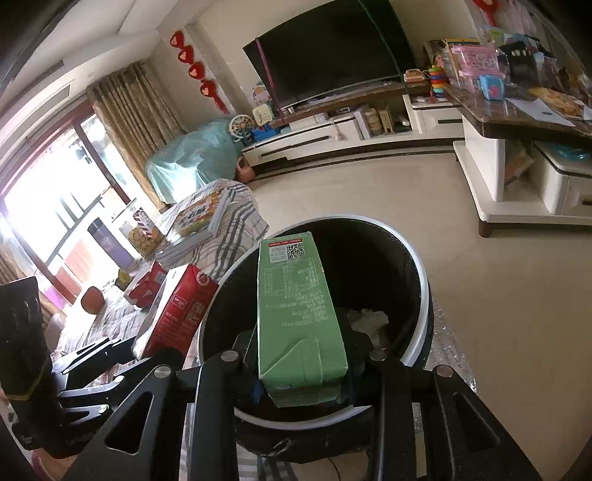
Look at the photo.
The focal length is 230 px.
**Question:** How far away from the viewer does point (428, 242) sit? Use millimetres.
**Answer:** About 786 millimetres from the camera.

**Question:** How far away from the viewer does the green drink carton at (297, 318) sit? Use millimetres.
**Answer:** About 91 millimetres from the camera.

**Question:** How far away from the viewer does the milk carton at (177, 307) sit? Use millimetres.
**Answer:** About 148 millimetres from the camera.

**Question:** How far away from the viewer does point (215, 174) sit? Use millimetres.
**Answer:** About 1817 millimetres from the camera.

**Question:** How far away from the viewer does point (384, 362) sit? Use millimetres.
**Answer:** About 73 millimetres from the camera.

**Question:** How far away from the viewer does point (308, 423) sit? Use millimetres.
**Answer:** About 102 millimetres from the camera.

